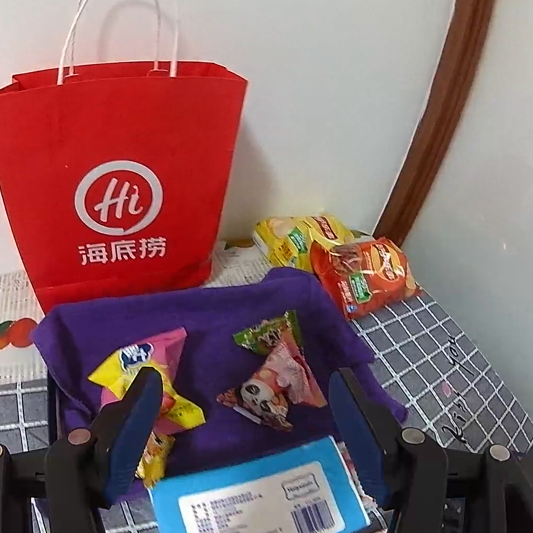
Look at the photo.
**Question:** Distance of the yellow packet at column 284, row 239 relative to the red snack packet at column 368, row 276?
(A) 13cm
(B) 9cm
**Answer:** (A)

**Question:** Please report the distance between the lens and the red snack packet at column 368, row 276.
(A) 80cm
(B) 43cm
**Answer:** (B)

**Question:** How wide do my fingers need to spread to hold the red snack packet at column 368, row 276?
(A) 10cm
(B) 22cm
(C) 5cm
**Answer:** (A)

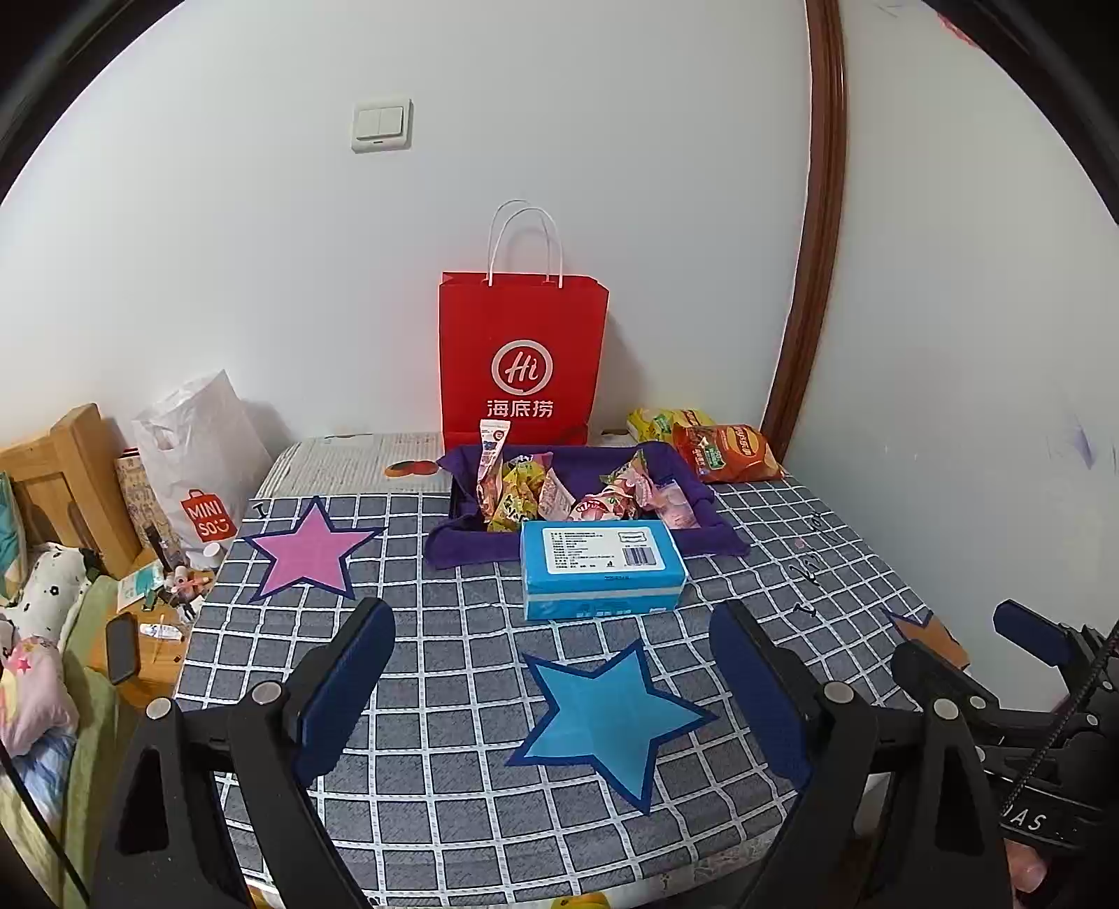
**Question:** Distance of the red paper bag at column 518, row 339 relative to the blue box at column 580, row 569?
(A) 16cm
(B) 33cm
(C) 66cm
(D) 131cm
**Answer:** (B)

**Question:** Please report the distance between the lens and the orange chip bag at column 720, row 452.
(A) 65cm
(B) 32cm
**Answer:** (A)

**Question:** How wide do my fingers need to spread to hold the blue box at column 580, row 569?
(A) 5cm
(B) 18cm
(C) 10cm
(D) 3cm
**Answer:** (C)

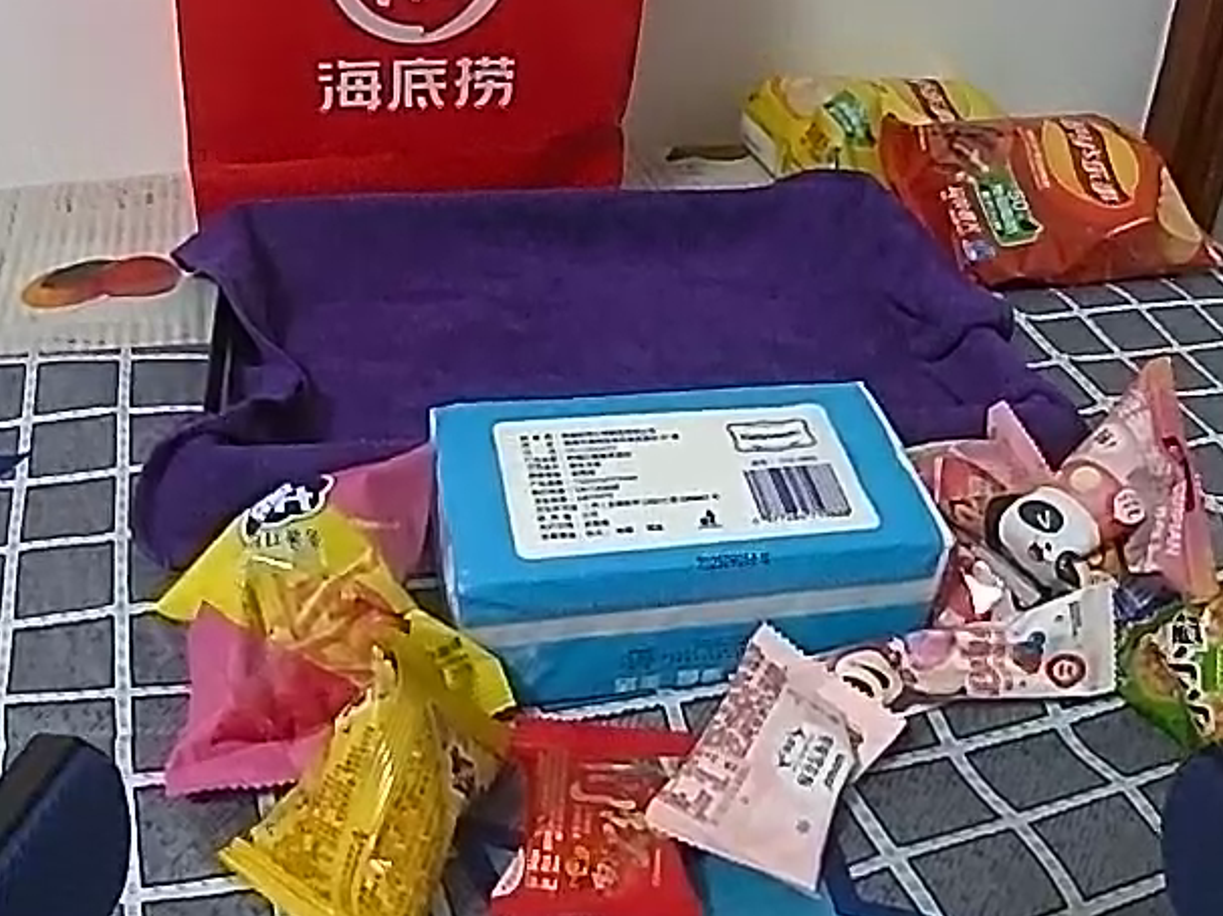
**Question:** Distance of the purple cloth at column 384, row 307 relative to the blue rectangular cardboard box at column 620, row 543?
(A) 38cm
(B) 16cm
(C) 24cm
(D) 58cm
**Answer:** (C)

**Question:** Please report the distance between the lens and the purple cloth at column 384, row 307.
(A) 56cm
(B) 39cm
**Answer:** (A)

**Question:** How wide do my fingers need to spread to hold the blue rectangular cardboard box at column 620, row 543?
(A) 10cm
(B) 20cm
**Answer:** (A)

